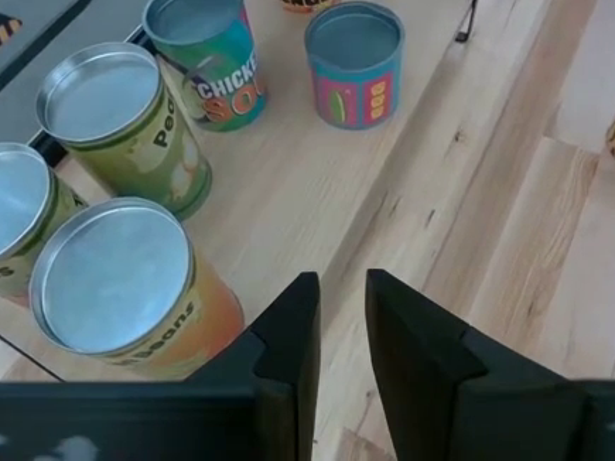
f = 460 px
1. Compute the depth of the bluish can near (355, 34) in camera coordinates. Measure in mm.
302
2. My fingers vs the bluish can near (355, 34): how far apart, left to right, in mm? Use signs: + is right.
27
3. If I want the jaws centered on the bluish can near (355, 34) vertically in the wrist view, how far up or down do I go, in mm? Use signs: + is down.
-62
